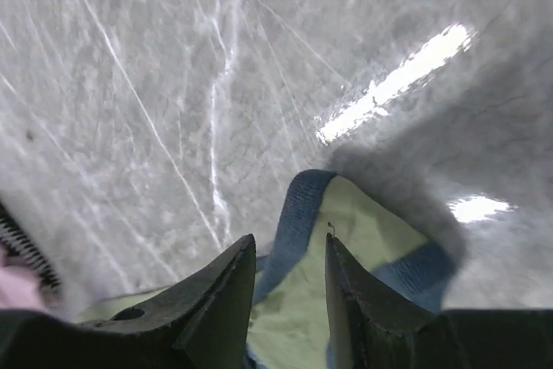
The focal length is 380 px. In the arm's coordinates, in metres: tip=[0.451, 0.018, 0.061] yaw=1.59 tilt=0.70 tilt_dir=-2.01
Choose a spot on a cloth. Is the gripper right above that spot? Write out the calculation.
Cloth: pixel (289, 362)
Going straight down, the gripper lands at: (340, 200)
Error right in the image ~ -0.033 m
Error up in the image ~ -0.152 m
Image right, in the arm's axes = (cos(yaw), sin(yaw)) = (cos(1.59), sin(1.59)) = (-0.019, 1.000)
Image up, in the arm's axes = (-sin(yaw), cos(yaw)) = (-1.000, -0.019)
Move = error right * image right + error up * image up = -0.033 * (-0.019, 1.000) + (-0.152) * (-1.000, -0.019) = (0.153, -0.030) m
Target = tip + move = (0.451, 0.018) + (0.153, -0.030) = (0.604, -0.012) m
Distance to move = sqrt(0.153**2 + (-0.030)**2) = 0.156 m
Lined up (within 0.02 m)? 0.156 >= 0.02, so no
